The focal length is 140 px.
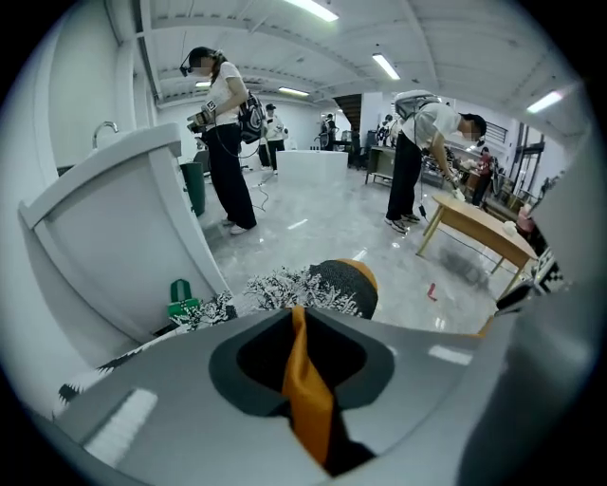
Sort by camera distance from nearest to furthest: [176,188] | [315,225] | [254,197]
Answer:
[176,188] < [315,225] < [254,197]

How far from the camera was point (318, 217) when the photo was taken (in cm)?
163.2

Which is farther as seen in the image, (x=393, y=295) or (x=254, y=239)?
(x=254, y=239)

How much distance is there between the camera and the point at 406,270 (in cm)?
95.0

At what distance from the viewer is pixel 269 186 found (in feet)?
9.155

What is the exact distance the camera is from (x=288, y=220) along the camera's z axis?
159.7cm

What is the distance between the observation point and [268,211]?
5.959 ft

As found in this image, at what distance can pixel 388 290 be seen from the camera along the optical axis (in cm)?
82.8

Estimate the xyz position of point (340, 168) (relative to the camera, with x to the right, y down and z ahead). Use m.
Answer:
(0.795, -1.561, 2.770)

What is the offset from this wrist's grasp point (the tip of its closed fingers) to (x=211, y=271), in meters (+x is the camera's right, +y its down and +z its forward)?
(-0.346, 0.055, 0.358)

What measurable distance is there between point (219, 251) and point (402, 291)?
1494mm

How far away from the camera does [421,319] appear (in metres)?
0.648

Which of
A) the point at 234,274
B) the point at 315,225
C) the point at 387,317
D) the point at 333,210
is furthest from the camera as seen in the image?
the point at 333,210

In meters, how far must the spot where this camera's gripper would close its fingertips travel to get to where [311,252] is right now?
1.054

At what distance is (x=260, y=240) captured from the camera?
1311 millimetres

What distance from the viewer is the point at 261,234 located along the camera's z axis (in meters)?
1.381

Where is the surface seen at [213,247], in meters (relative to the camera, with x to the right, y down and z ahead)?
(-0.859, 0.046, 1.249)

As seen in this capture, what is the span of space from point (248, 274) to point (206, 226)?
43.10 inches

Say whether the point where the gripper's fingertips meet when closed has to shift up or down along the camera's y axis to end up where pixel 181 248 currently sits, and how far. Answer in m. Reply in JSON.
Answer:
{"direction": "up", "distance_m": 0.035}

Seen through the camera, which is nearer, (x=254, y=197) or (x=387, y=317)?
(x=387, y=317)

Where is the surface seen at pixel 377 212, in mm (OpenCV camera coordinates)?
(963, -396, 1729)

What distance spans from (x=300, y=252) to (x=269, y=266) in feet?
0.898

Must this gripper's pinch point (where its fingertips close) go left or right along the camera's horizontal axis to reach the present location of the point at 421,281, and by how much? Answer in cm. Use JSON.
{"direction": "right", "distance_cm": 86.0}

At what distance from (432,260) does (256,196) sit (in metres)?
2.558

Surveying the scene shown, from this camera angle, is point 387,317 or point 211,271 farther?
point 387,317

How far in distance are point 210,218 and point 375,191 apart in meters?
2.805

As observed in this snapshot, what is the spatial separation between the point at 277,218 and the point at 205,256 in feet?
4.090
